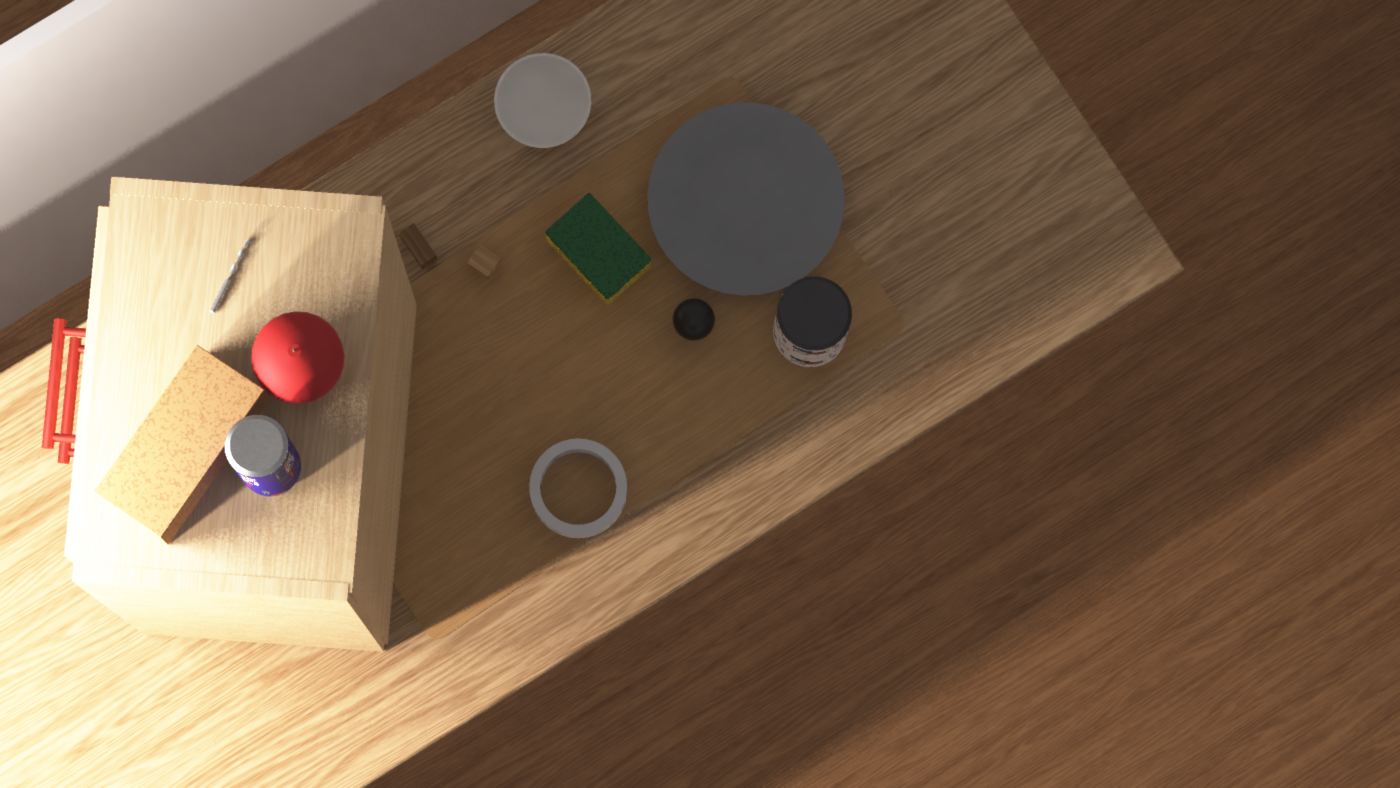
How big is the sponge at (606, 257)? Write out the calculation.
Actual size ≈ 9.7 cm
Edges: (565, 213), (631, 283)
Apparent size = sqrt((631 - 565)^2 + (283 - 213)^2) = 96 px
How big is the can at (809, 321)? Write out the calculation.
Actual size ≈ 7.2 cm
Edges: (776, 314), (848, 329)
Apparent size = sqrt((848 - 776)^2 + (329 - 314)^2) = 74 px
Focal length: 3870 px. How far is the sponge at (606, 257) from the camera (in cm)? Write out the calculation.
Distance from the camera = focal length * actual size / apparent size = 3870 * 9.7 / 96 = 391.0 cm
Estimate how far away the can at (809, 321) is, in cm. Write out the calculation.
Distance from the camera = focal length * actual size / apparent size = 3870 * 7.2 / 74 = 376.5 cm
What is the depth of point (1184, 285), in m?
4.71
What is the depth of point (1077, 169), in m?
3.94
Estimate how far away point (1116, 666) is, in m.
4.64
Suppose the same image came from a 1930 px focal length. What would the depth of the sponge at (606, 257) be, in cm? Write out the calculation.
Distance from the camera = focal length * actual size / apparent size = 1930 * 9.7 / 96 = 195.0 cm
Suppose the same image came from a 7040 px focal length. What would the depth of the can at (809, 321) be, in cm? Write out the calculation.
Distance from the camera = focal length * actual size / apparent size = 7040 * 7.2 / 74 = 685.0 cm
